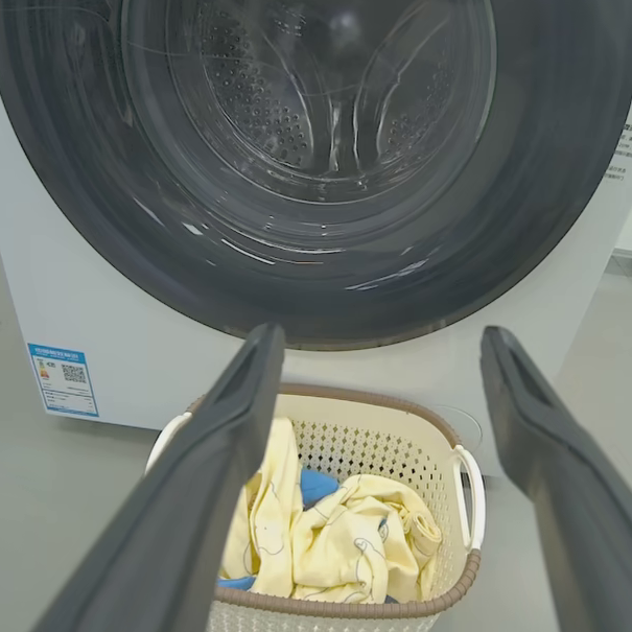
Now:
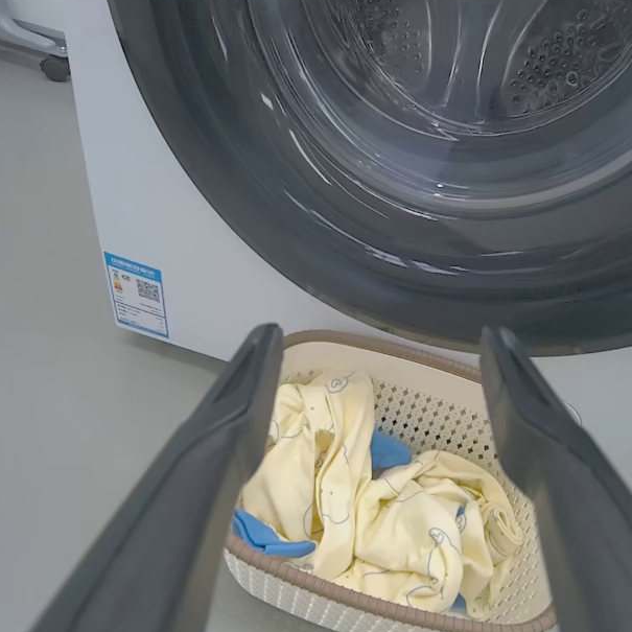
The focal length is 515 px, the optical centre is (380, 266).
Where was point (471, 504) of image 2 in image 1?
[393, 514]
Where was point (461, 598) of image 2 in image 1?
[391, 598]
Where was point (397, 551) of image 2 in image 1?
[330, 568]
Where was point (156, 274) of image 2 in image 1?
[80, 356]
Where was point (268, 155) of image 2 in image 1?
[172, 236]
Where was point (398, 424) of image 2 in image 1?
[324, 459]
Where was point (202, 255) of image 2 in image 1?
[124, 332]
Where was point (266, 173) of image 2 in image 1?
[172, 251]
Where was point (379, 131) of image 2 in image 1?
[266, 204]
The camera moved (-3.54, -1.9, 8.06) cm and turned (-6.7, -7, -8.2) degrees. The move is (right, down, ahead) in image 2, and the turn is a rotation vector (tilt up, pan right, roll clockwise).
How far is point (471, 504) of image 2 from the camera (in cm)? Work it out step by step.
In image 1: (393, 514)
Lens distortion: small
Without the rotation = (393, 514) rotated by (6.7, 7, 8.2) degrees = (424, 449)
Disparity in y = 449 - 504 = -55 px
Pixels from centre = 449 - 266 = 183 px
Depth = (focal length * move down - pixels from centre * move ahead) / disparity = (515 * (-1.9) - 183 * 8.06) / (-55) = (-978.5 - 1474.98) / (-55) = -2453.48 / (-55) = 44.6 cm
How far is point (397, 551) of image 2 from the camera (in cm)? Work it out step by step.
In image 1: (330, 568)
Lens distortion: small
Without the rotation = (330, 568) rotated by (6.7, 7, 8.2) degrees = (358, 485)
Disparity in y = 485 - 551 = -66 px
Pixels from centre = 485 - 266 = 219 px
Depth = (focal length * move down - pixels from centre * move ahead) / disparity = (515 * (-1.9) - 219 * 8.06) / (-66) = (-978.5 - 1765.14) / (-66) = -2743.64 / (-66) = 41.6 cm
